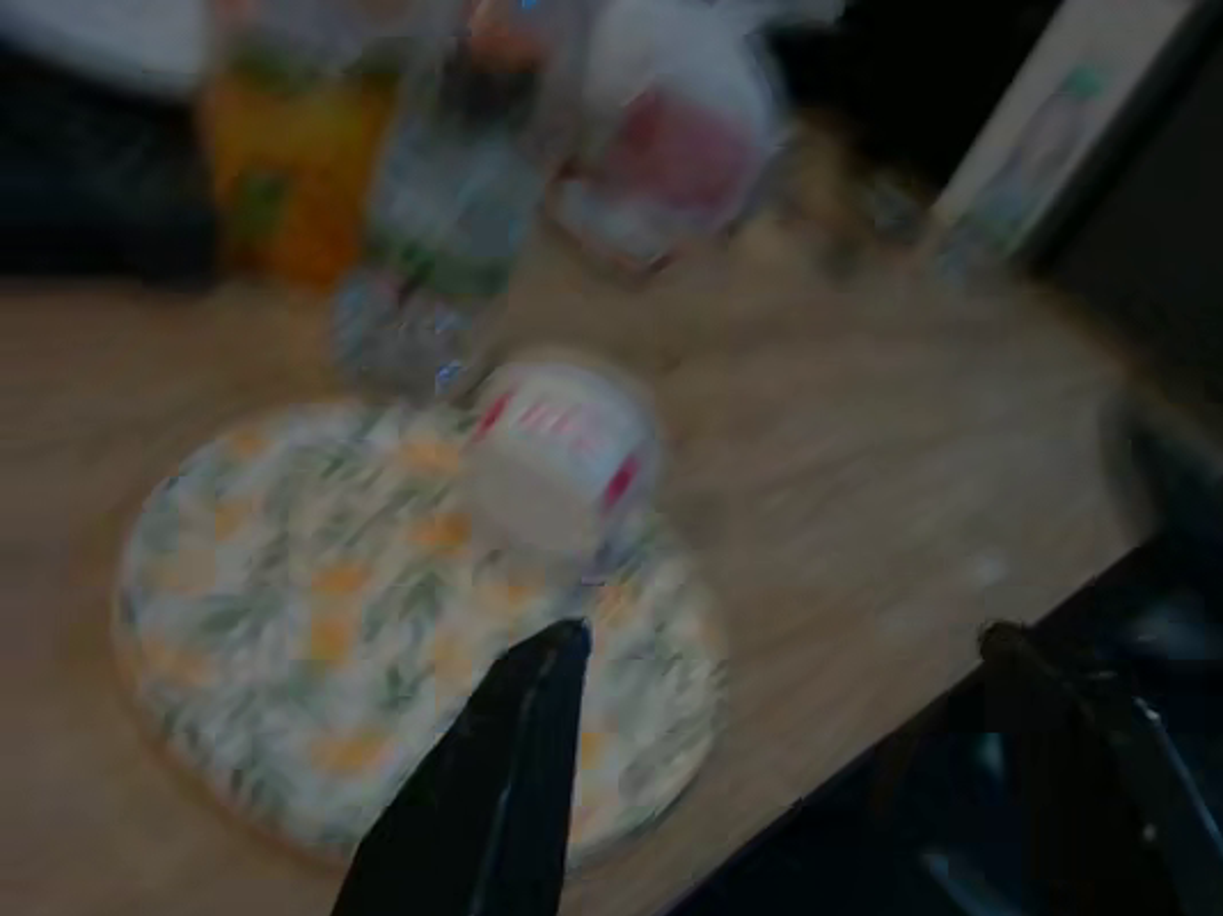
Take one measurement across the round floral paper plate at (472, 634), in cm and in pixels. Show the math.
Real size ~ 17.5 cm
Edges: (117, 627), (721, 639)
Apparent size = sqrt((721 - 117)**2 + (639 - 627)**2) = 604 px
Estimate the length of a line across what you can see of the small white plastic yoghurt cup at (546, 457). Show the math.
Real size ~ 6.1 cm
Edges: (470, 432), (650, 492)
Apparent size = sqrt((650 - 470)**2 + (492 - 432)**2) = 190 px
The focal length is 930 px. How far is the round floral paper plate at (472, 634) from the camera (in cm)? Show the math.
Depth = focal length * real size / apparent size = 930 * 17.5 / 604 = 26.9 cm
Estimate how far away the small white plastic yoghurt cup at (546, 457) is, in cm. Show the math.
Depth = focal length * real size / apparent size = 930 * 6.1 / 190 = 29.9 cm
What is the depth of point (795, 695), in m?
0.33
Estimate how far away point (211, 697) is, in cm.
22.8
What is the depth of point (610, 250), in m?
0.50
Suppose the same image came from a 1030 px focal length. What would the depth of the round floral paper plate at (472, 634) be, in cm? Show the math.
Depth = focal length * real size / apparent size = 1030 * 17.5 / 604 = 29.8 cm
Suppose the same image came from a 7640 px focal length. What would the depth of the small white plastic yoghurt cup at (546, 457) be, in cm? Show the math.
Depth = focal length * real size / apparent size = 7640 * 6.1 / 190 = 245.3 cm
